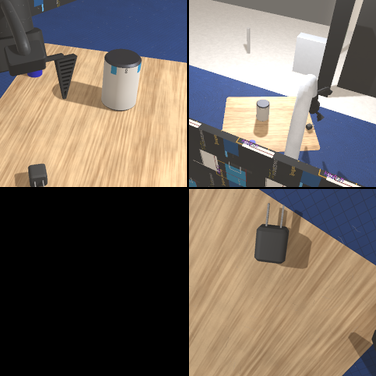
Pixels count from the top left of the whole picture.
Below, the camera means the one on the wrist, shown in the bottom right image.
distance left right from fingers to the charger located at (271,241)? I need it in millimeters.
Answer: right by 6 millimeters
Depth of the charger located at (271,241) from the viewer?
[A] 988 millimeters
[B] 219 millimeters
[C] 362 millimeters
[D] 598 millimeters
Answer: [B]
